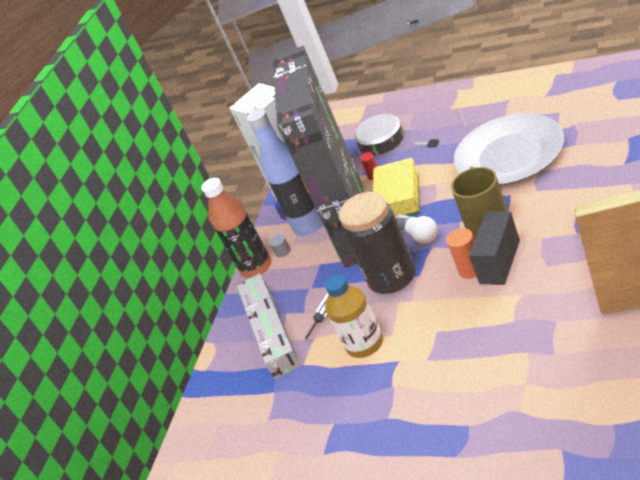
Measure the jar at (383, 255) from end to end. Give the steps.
Actual size ≈ 15.5 cm
Opposite edges: (356, 195), (399, 290)
Size in pixels = sqrt((399 - 356)^2 + (290 - 195)^2) = 104 px
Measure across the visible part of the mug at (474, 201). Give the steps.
Actual size ≈ 6.5 cm
Opposite edges: (458, 207), (501, 193)
Size in pixels = sqrt((501 - 458)^2 + (207 - 193)^2) = 45 px
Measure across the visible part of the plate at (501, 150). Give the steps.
Actual size ≈ 18.0 cm
Opposite edges: (455, 166), (562, 131)
Size in pixels = sqrt((562 - 455)^2 + (166 - 131)^2) = 113 px
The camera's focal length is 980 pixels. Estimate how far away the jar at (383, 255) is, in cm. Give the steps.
Depth = focal length * actual size / size in pixels = 980 * 15.5 / 104 = 146.1 cm
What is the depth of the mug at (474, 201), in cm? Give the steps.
Depth = focal length * actual size / size in pixels = 980 * 6.5 / 45 = 141.6 cm
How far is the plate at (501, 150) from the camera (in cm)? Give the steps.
Depth = focal length * actual size / size in pixels = 980 * 18.0 / 113 = 156.1 cm
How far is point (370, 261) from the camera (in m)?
1.405
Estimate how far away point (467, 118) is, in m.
1.714
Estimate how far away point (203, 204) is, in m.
2.127
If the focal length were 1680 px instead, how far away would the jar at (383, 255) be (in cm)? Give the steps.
Depth = focal length * actual size / size in pixels = 1680 * 15.5 / 104 = 250.4 cm
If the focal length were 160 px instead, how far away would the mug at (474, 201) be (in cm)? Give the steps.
Depth = focal length * actual size / size in pixels = 160 * 6.5 / 45 = 23.1 cm
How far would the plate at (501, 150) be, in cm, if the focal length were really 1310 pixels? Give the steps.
Depth = focal length * actual size / size in pixels = 1310 * 18.0 / 113 = 208.7 cm
